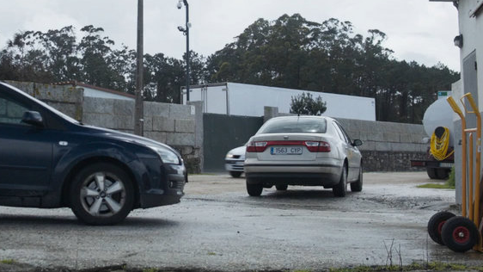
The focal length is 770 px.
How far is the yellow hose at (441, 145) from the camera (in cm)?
828.5
